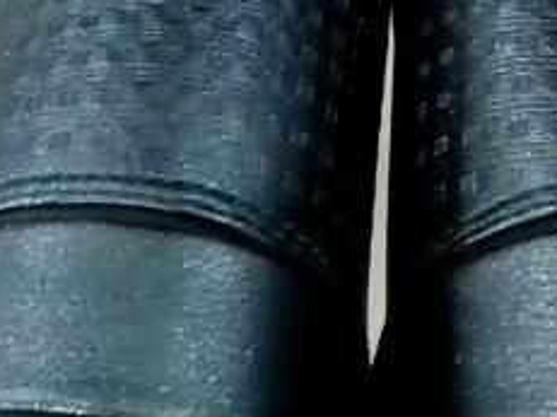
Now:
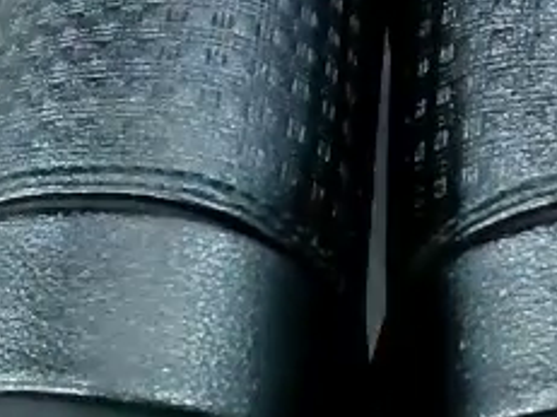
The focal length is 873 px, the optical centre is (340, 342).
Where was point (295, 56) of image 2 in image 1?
moved
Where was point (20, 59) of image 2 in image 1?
moved
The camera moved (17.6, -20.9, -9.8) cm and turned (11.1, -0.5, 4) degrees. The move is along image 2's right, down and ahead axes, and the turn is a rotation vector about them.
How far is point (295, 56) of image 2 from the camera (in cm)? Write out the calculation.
Match in image 1: it moved, so can't triangulate
Depth ≈ 10.8 cm
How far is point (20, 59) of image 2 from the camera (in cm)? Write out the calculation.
Match in image 1: it moved, so can't triangulate
Depth ≈ 10.4 cm
